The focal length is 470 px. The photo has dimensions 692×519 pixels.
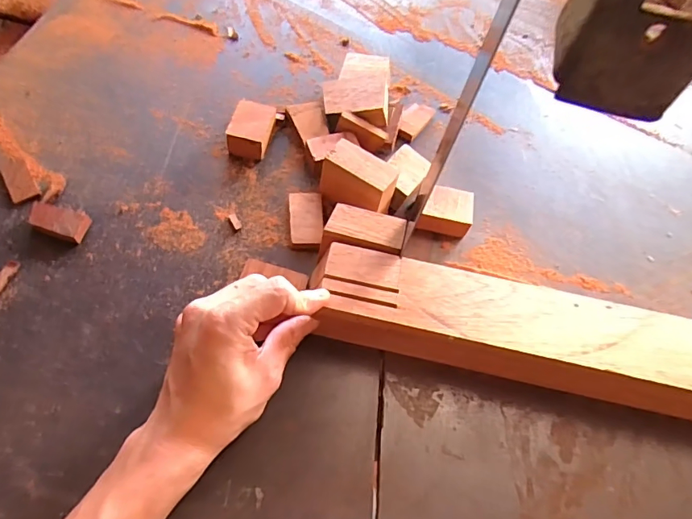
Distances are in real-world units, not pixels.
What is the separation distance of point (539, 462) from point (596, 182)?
0.282 m

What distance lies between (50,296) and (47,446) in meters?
0.116

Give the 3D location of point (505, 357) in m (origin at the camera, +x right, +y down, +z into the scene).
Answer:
(0.122, 0.075, 0.371)

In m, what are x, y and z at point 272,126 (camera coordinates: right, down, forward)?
(-0.074, -0.133, 0.459)

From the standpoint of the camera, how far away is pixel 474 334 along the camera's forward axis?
0.330 meters

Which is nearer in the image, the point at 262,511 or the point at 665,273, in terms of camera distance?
the point at 262,511

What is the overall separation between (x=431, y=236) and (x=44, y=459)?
34.4cm

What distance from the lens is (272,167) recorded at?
45.0 cm

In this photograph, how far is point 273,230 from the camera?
41.4cm

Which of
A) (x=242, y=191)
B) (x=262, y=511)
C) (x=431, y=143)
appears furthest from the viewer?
(x=431, y=143)

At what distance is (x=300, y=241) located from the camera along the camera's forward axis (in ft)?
1.322

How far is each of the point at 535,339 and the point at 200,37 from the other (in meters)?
0.476

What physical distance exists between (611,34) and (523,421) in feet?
1.091

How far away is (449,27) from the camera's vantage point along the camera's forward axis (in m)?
0.598

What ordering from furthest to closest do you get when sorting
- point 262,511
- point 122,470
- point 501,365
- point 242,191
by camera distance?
point 242,191, point 501,365, point 262,511, point 122,470

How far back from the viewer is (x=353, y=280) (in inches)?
13.23

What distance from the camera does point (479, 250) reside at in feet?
1.411

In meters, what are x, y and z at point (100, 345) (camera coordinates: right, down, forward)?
(-0.187, 0.065, 0.342)

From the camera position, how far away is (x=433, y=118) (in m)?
0.507

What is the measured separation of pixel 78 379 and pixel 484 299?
0.301 meters

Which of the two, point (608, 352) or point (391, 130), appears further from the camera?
point (391, 130)

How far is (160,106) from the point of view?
1.554 ft
